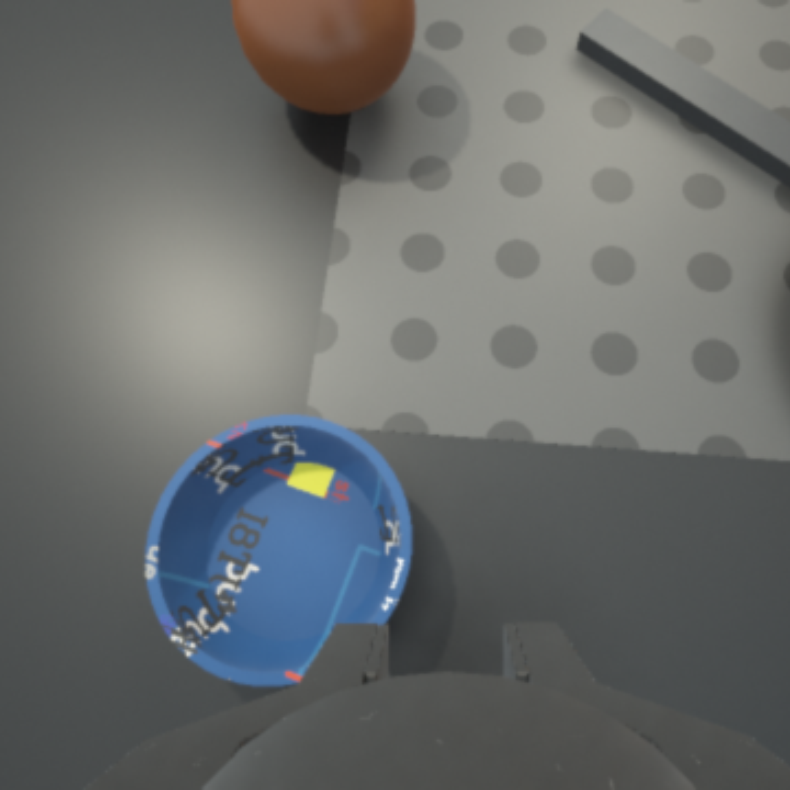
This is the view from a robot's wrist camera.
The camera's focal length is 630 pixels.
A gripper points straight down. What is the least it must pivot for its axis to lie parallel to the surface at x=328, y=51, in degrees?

22 degrees.

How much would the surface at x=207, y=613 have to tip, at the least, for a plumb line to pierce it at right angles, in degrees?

61 degrees.

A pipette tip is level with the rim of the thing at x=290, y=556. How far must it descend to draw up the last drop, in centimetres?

1.9 cm.

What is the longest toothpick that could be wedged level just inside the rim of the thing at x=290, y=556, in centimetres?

6.9 cm.

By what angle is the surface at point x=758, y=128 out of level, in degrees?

1 degree.

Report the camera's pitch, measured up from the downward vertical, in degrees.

19 degrees.

